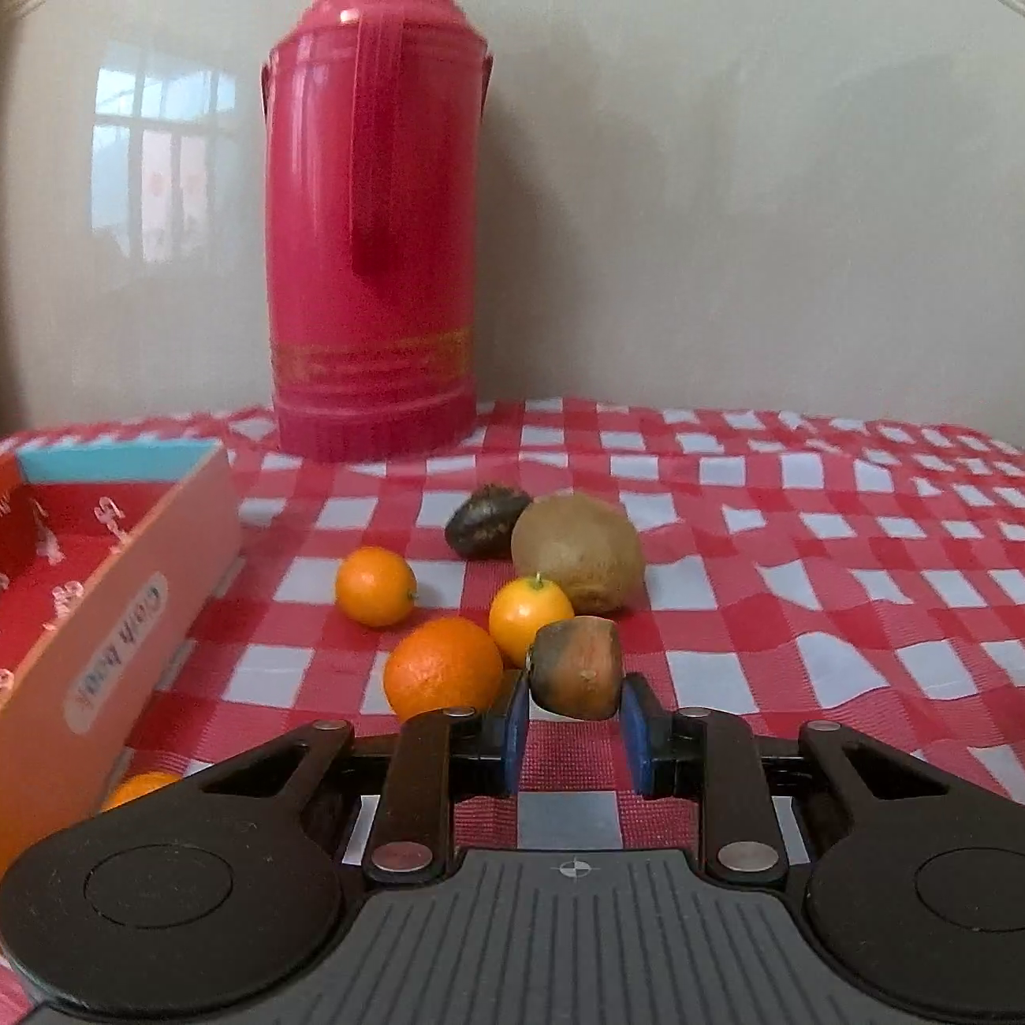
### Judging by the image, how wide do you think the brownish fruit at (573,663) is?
2.2 centimeters wide.

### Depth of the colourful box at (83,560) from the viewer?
The colourful box at (83,560) sits about 23.7 centimeters away.

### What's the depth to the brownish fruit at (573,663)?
Close to 13.6 centimeters.

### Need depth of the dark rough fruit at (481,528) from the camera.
The camera is 26.1 centimeters from the dark rough fruit at (481,528).

